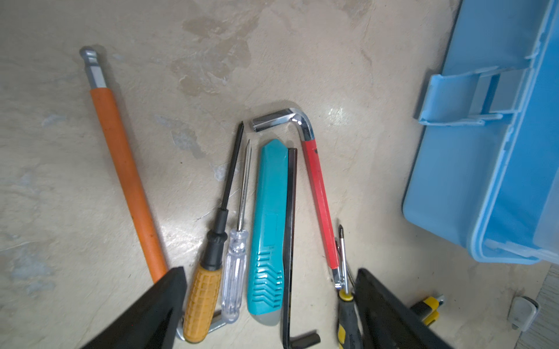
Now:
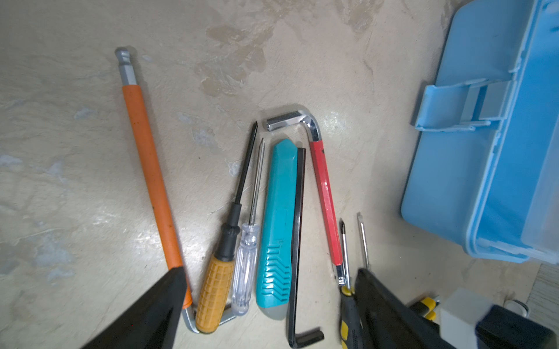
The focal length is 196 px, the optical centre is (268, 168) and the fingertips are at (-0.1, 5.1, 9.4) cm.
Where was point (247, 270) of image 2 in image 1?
[236, 277]
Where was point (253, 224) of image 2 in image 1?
[241, 230]
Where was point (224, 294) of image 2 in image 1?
[211, 303]
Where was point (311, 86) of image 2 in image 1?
[303, 80]
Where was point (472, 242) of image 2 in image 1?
[478, 245]
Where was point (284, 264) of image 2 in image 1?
[276, 270]
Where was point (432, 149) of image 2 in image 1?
[437, 145]
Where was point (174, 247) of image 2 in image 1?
[158, 257]
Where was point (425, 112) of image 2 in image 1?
[430, 105]
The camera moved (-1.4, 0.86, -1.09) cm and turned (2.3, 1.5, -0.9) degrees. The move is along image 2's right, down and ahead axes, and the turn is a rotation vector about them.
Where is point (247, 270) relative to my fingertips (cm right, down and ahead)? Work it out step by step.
Match in image 1: (236, 277)
Lens distortion: small
With the camera's turn undone = (236, 277) rotated by (-2.3, -1.5, 0.9) degrees = (228, 288)
Disparity in x = 228 − 247 = -19 px
Pixels from centre = 228 − 268 = -40 px
Depth = (focal length × move right − pixels from centre × move ahead) / disparity = (196 × (-1.4) − (-40) × (-1.09)) / (-19) = (-274.4 − 43.6) / (-19) = -318 / (-19) = 16.7 cm
Right of the camera ≈ -1.8 cm
Down from the camera ≈ 8.2 cm
Offset = (right, down, depth) − fingertips = (-1.8, 8.2, 16.7) − (-0.1, 5.1, 9.4) = (-1.7, 3.1, 7.3) cm
Would the fingertips close on that exact spot? no
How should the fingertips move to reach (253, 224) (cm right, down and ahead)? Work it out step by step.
Match in image 1: (241, 230)
Lens distortion: small
With the camera's turn undone = (241, 230) rotated by (-2.3, -1.5, 0.9) degrees = (234, 239)
Disparity in x = 234 − 253 = -19 px
Pixels from centre = 234 − 268 = -34 px
Depth = (focal length × move right − pixels from centre × move ahead) / disparity = (196 × (-1.4) − (-34) × (-1.09)) / (-19) = (-274.4 − 37.06) / (-19) = -311.46 / (-19) = 16.4 cm
Right of the camera ≈ -1.3 cm
Down from the camera ≈ 4.3 cm
Offset = (right, down, depth) − fingertips = (-1.3, 4.3, 16.4) − (-0.1, 5.1, 9.4) = (-1.2, -0.8, 7.0) cm
Would the fingertips close on that exact spot? no
